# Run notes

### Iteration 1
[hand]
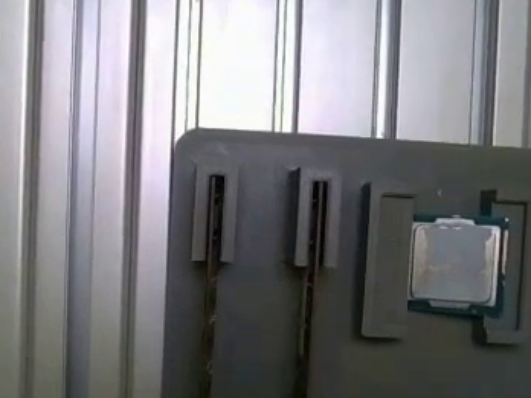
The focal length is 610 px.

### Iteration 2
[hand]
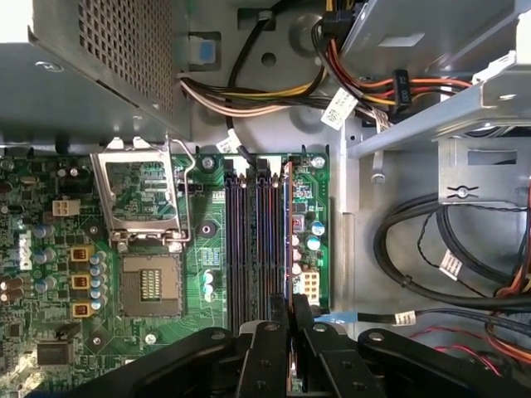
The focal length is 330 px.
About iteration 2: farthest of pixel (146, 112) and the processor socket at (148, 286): processor socket at (148, 286)
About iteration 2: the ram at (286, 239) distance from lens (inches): 8.2
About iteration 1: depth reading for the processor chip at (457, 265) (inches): 9.1
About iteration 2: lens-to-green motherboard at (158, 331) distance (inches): 8.6
